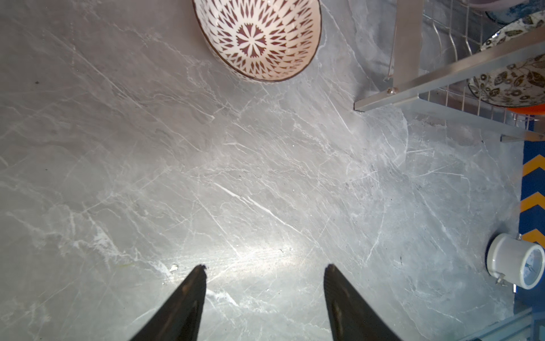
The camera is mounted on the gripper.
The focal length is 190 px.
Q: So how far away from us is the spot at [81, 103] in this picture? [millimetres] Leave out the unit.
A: 168
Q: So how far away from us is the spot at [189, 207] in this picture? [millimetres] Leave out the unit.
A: 200
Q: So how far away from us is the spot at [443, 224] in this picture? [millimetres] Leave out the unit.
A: 339
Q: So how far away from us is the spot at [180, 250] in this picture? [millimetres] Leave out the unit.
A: 199
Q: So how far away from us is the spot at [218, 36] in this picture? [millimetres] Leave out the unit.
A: 183
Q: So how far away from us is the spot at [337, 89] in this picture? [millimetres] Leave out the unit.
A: 255
